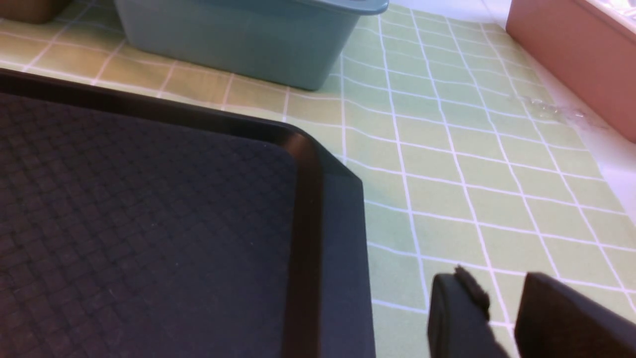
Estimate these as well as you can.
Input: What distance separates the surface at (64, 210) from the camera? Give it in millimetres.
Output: Looks like 234 mm.
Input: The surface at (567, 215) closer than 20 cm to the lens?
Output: no
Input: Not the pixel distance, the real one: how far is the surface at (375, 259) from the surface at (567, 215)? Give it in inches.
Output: Close to 5.6 in.
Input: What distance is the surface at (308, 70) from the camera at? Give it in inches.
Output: Roughly 13.5 in from the viewpoint.
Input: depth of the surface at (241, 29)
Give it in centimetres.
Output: About 31.3 cm from the camera.
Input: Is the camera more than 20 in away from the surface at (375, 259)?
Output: no
